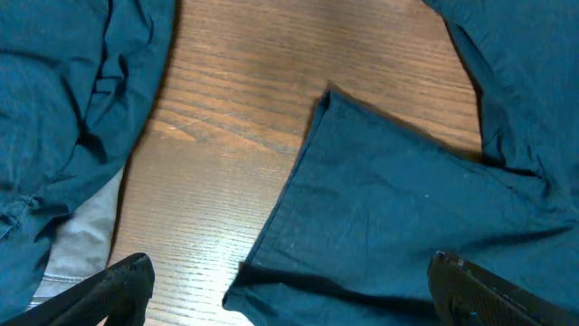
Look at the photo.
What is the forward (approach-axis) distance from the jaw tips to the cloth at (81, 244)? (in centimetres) About 12.2 centimetres.
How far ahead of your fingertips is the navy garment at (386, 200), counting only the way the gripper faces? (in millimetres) About 175 millimetres.
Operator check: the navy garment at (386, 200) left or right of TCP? Right.
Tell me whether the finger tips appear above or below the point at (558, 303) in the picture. Above.
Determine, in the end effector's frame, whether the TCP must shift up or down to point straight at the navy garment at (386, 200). Down.
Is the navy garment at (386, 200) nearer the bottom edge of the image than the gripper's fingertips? No.
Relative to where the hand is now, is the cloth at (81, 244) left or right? Left.
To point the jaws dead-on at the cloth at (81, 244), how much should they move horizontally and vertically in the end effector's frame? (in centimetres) 18.0 centimetres left, then 10.0 centimetres down.
